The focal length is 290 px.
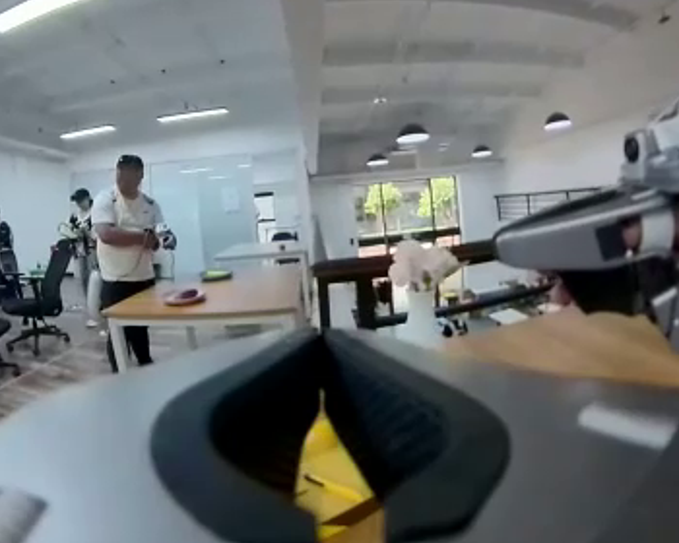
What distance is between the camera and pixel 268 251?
9.933 ft

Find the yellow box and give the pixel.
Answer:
(321, 464)

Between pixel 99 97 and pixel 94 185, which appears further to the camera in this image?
pixel 94 185

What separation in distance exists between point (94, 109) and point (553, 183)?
10091 mm

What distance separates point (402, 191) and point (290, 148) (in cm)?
287.2

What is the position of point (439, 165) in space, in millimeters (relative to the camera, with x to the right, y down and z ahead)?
(2362, -2341, 6299)

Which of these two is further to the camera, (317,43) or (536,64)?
(536,64)

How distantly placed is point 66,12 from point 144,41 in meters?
1.12

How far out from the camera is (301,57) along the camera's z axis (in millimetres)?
1441

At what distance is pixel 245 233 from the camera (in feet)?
17.10

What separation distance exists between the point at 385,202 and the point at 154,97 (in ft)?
17.62

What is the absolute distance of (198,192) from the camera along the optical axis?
498.0cm

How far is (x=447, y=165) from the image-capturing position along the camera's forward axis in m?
6.31

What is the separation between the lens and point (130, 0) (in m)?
1.75

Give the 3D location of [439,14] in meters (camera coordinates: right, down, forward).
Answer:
(1.468, -3.323, 2.837)

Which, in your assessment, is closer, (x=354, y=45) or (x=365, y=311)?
(x=365, y=311)

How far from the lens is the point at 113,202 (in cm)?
157.2

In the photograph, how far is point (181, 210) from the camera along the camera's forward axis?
16.468 ft
